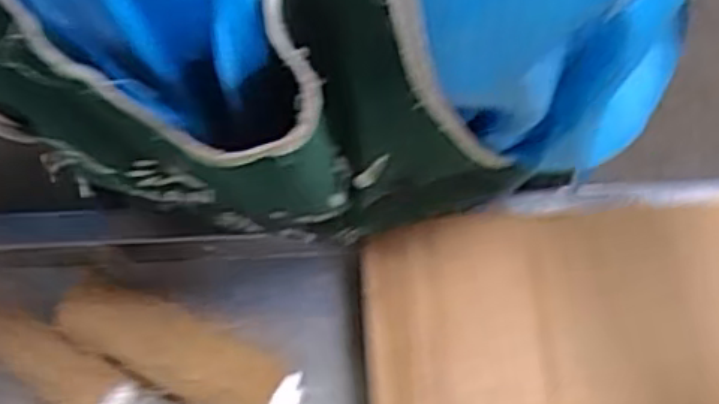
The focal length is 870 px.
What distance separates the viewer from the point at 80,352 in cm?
50.4

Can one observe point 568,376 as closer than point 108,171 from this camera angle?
No

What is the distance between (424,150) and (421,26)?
0.095 m

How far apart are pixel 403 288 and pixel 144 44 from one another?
0.883ft

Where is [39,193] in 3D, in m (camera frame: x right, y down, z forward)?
(-0.518, -0.013, 1.415)

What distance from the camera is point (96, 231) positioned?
1.767ft

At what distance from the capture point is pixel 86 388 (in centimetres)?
49.7

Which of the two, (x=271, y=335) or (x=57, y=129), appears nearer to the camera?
(x=57, y=129)

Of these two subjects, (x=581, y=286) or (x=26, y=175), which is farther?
(x=26, y=175)

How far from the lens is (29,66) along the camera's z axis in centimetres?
26.4

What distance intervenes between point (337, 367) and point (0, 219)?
0.224 metres

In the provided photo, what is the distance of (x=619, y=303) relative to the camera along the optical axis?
0.509m

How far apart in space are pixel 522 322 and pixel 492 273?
0.034 meters

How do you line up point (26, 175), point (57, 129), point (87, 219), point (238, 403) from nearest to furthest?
point (57, 129) → point (238, 403) → point (87, 219) → point (26, 175)

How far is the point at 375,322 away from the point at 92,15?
27.4 cm

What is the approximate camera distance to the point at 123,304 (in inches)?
19.80

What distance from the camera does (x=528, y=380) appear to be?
1.611ft

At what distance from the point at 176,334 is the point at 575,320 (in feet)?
0.755

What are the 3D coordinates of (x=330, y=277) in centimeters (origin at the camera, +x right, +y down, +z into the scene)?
(-1.9, 4.8, 55.4)

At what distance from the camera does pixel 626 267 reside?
1.694 ft

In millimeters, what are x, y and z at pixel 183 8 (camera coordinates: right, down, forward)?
(-54, -59, 269)

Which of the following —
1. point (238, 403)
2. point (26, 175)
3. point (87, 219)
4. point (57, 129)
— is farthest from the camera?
point (26, 175)

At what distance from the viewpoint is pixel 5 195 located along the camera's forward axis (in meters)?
1.406
